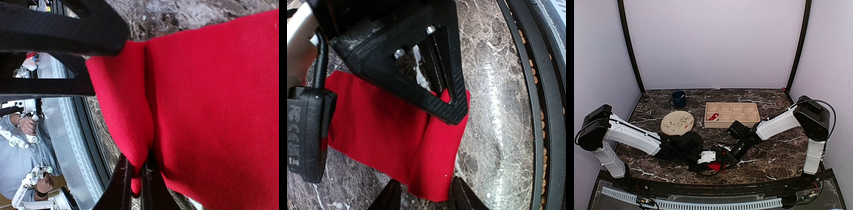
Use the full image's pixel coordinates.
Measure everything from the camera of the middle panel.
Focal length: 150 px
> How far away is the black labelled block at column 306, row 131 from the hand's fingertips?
approx. 7.7 centimeters
